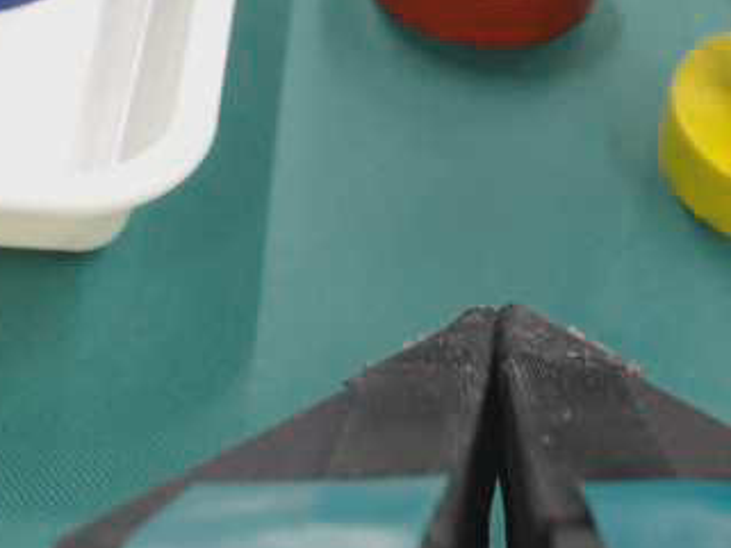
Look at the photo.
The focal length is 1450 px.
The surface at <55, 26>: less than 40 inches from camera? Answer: yes
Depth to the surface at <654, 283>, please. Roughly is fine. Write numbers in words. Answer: fifteen inches
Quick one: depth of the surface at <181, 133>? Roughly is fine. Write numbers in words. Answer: thirteen inches
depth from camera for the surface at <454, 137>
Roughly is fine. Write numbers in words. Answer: sixteen inches
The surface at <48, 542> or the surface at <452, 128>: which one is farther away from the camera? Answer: the surface at <452, 128>
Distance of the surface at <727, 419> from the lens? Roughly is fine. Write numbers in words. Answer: thirteen inches
